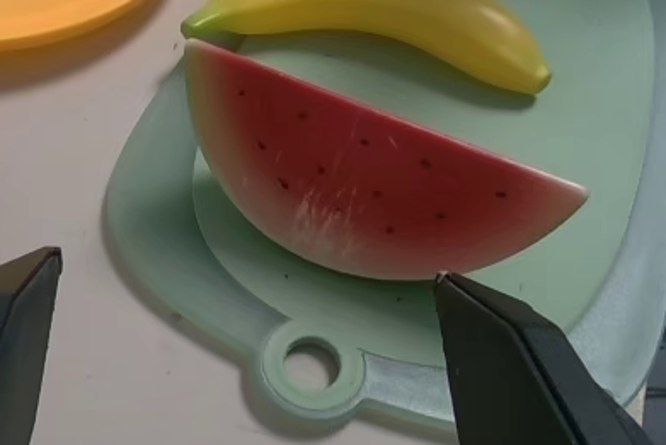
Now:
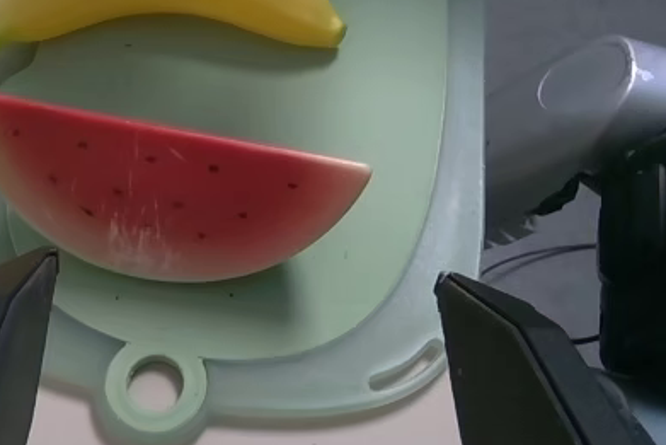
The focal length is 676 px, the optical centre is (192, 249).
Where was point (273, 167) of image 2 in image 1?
[487, 173]
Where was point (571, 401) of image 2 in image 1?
on the gripper
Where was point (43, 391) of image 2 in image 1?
[197, 350]
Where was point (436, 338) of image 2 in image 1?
[606, 390]
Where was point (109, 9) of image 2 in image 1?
[318, 19]
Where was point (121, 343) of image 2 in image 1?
[285, 318]
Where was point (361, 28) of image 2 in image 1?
[564, 83]
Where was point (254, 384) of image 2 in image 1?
[409, 388]
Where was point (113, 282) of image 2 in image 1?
[284, 261]
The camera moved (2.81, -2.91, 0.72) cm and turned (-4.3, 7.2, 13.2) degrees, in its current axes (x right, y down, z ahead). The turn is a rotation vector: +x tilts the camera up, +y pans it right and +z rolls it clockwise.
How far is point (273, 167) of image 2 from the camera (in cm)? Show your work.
In image 1: (487, 173)
Lens distortion: small
Corrected for the turn = (487, 173) rotated by (4.3, -7.2, -13.2) degrees = (365, 72)
Disparity in y = 72 − 167 = -95 px
Pixels from centre = 72 − 249 = -177 px
Depth = (focal length × move down − pixels from centre × move ahead) ÷ disparity = (676 × (-2.91) − (-177) × 0.72) ÷ (-95) = (-1967.16 − (-127.44)) ÷ (-95) = -1839.72 ÷ (-95) = 19.4 cm
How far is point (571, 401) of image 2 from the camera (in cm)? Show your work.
In image 1: it moves with the camera, so can't triangulate
Depth ≈ 8.5 cm
